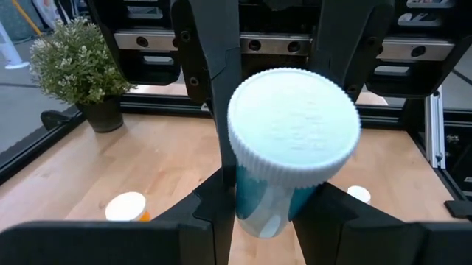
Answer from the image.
Query: Depth to the white cap at 293,121, please. Answer in centimetres. A rough figure will do. Say it as you would aloud.
Result: Five centimetres
